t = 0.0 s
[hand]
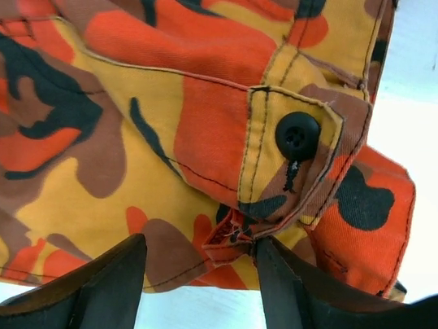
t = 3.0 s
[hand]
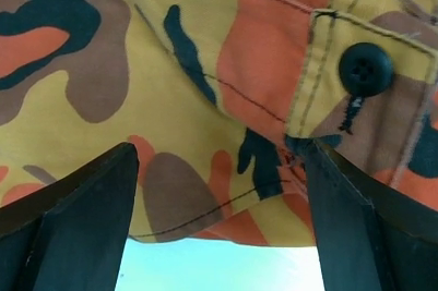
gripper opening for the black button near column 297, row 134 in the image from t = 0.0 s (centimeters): 1.6
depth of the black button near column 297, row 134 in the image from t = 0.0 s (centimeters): 12.3
